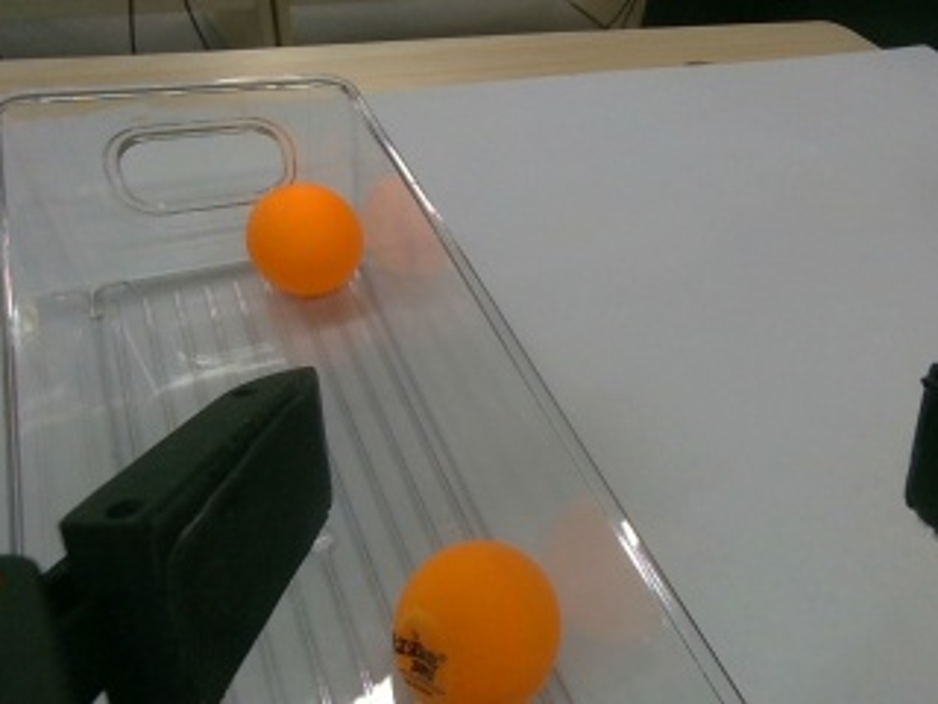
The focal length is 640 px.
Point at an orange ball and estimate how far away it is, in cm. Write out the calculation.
Position in the image: (306, 236)
Edge pixels: (247, 239), (362, 239)
Apparent span = 362 - 247 = 115 px
Real span: about 3.8 cm
Distance = focal length * real span / apparent span = 640 * 3.8 / 115 = 21.1 cm
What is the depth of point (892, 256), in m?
0.346
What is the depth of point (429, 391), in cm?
22.7
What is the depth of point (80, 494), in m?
0.179
